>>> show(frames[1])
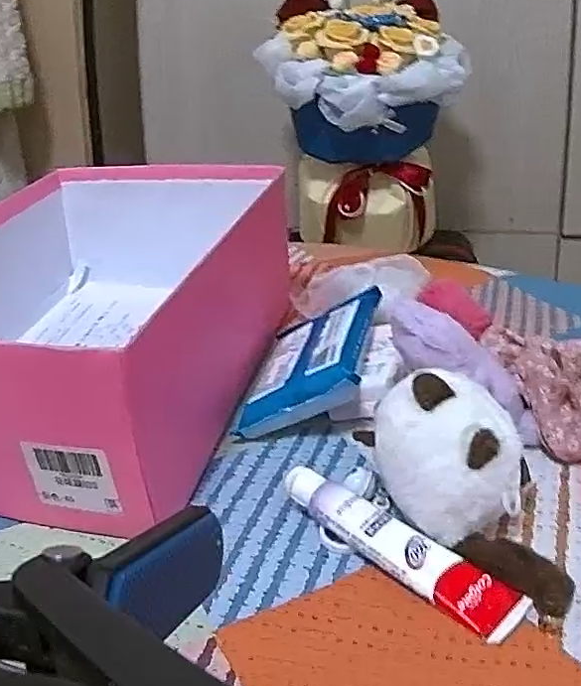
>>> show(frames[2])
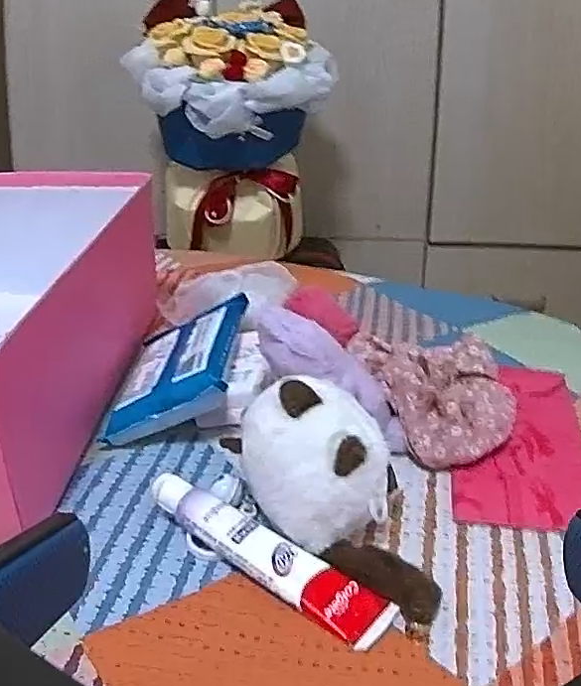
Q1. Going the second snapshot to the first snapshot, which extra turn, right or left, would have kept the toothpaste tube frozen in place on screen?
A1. right

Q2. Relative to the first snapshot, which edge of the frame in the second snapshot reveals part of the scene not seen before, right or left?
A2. right

